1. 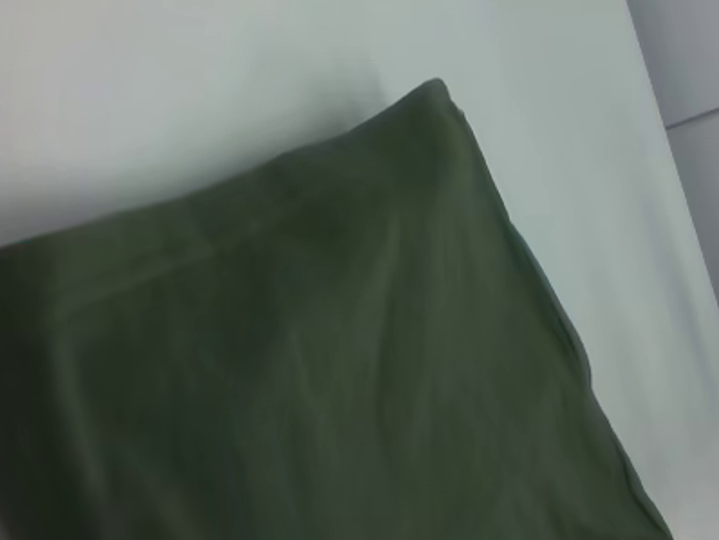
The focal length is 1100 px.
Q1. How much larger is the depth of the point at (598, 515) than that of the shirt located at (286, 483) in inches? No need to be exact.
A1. 6 in

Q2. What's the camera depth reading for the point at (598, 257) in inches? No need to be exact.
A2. 24 in

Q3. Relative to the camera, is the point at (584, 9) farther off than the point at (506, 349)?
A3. yes

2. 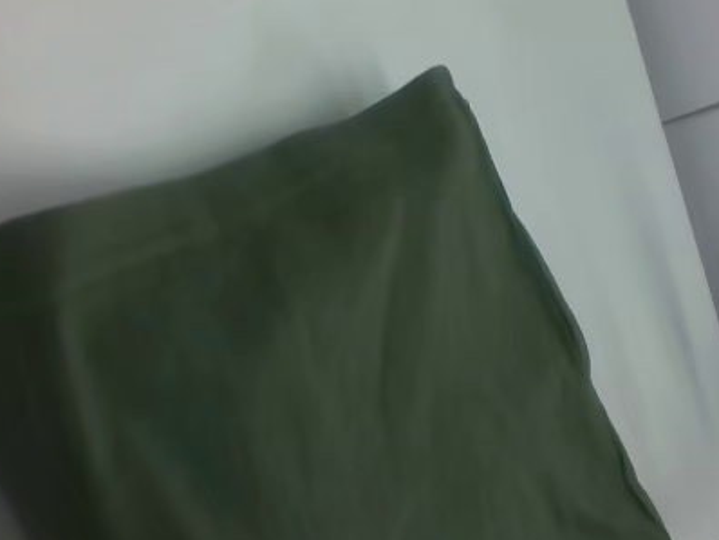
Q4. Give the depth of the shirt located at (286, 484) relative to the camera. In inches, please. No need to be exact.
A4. 11 in

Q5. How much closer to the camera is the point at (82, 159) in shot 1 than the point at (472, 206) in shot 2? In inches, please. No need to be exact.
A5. 4 in

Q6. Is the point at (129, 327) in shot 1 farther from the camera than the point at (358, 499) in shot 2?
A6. no

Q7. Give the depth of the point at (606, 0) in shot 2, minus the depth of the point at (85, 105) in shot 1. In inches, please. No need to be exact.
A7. 18 in

